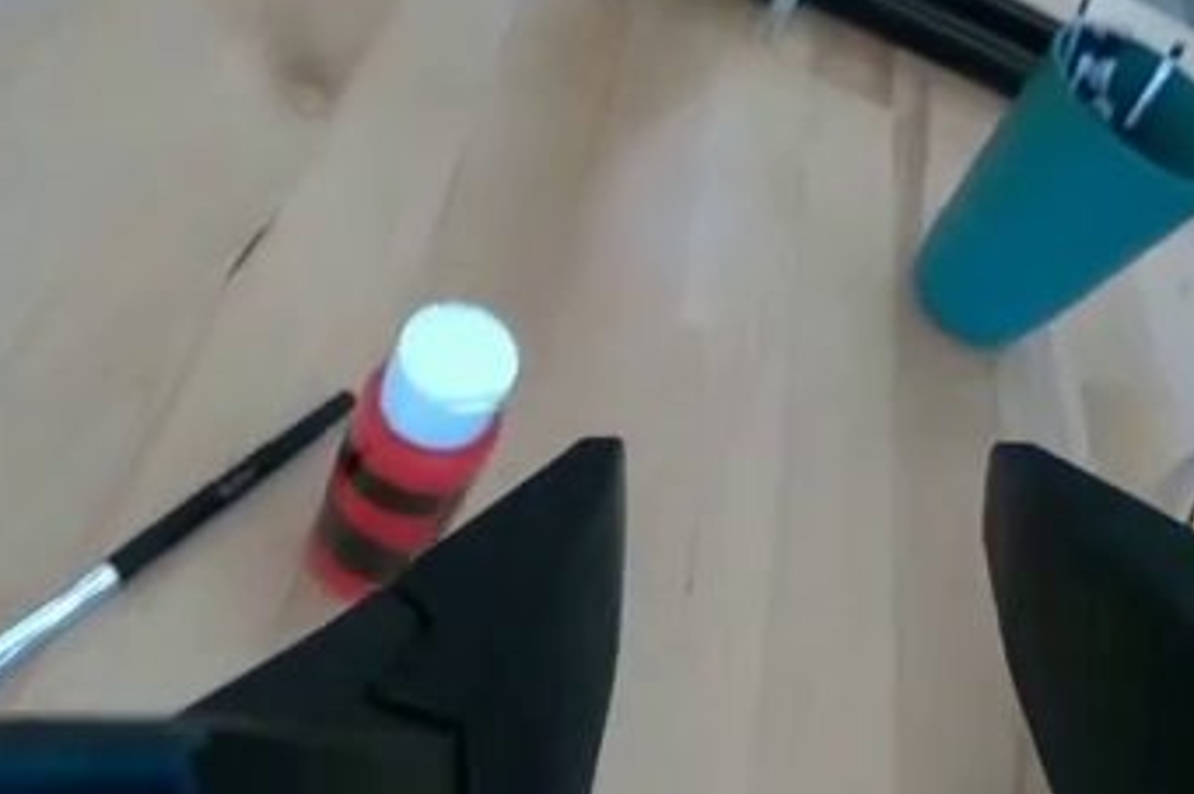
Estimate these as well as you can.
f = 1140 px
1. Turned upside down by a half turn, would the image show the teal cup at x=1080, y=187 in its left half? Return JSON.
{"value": "yes"}
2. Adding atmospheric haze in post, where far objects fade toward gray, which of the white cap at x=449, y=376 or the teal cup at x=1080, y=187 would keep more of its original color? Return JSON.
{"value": "the white cap"}
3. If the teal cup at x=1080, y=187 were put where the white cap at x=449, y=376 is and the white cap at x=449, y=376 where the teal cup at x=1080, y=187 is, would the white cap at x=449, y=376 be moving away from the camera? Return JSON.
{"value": "yes"}
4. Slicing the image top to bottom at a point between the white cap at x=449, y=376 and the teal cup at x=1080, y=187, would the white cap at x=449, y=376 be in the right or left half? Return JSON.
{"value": "left"}
